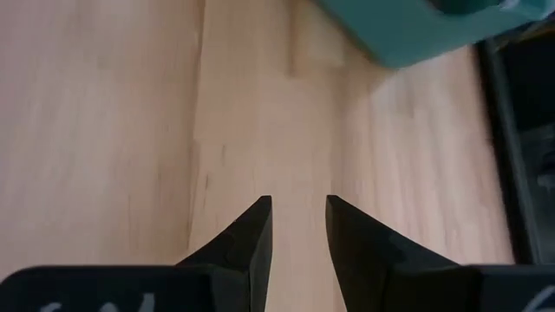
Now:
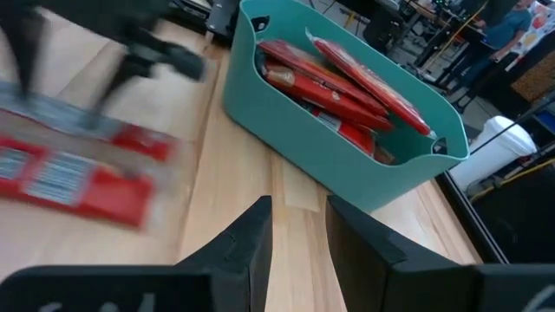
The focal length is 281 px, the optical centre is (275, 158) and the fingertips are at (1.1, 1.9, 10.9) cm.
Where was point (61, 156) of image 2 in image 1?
out of view
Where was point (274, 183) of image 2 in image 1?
[296, 29]
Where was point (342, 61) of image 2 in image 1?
out of view
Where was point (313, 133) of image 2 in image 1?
out of view
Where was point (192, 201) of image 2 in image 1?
[203, 53]
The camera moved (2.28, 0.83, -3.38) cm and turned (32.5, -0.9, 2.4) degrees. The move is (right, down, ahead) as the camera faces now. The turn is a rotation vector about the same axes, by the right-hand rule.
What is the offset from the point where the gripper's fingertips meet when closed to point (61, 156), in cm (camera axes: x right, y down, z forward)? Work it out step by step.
Match in image 1: out of view, so can't triangulate
Depth ≈ 20.6 cm
Right of the camera ≈ -15.9 cm
Down from the camera ≈ -0.1 cm
Offset = (right, down, depth) - fingertips = (-15.9, -0.1, 20.6) - (1.1, 1.9, 10.9) = (-17.0, -2.0, 9.7) cm
Is that point where the fingertips would close? no
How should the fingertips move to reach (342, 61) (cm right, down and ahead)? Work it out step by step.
Match in image 1: out of view, so can't triangulate
Depth ≈ 31.5 cm
Right of the camera = (x - centre x) * depth / focal length = (342 - 275) * 31.5 / 281 = 7.5 cm
Down from the camera = (y - centre y) * depth / focal length = (61 - 158) * 31.5 / 281 = -10.9 cm
Offset = (right, down, depth) - fingertips = (7.5, -10.9, 31.5) - (1.1, 1.9, 10.9) = (6.4, -12.8, 20.6) cm
Is that point where the fingertips would close? no
